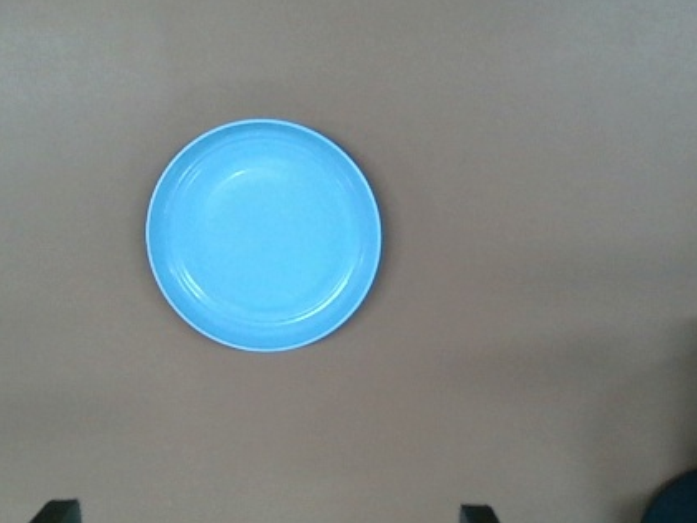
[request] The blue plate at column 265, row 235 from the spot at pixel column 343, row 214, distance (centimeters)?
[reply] 6.9 cm
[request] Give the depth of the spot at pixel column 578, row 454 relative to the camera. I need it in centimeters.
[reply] 60.5 cm
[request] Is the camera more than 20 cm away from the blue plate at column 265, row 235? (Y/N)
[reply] Y
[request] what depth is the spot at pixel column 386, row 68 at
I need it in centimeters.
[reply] 53.5 cm
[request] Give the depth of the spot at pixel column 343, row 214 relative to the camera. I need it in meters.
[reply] 0.550 m
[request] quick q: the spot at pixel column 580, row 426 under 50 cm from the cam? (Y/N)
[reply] N
